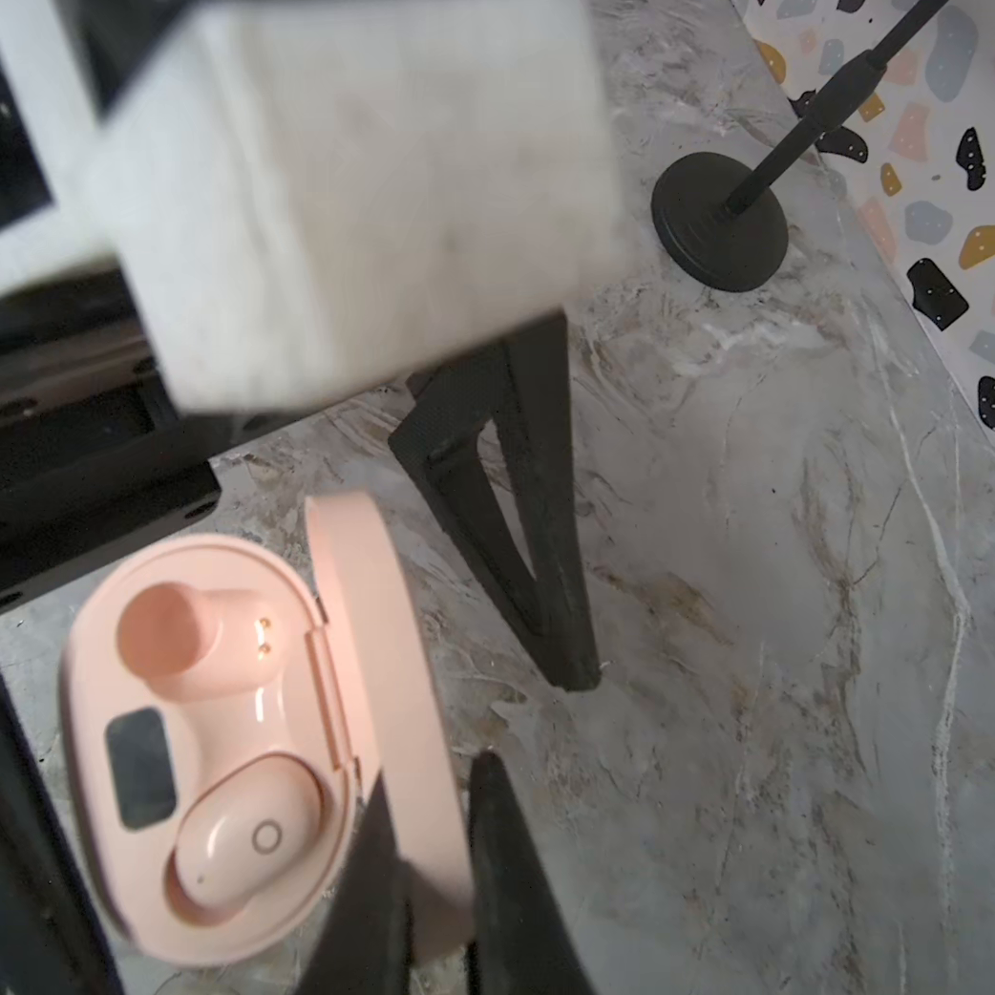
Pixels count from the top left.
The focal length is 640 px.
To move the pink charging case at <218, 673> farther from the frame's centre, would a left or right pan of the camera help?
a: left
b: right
b: right
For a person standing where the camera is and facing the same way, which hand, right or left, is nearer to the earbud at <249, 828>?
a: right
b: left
b: left
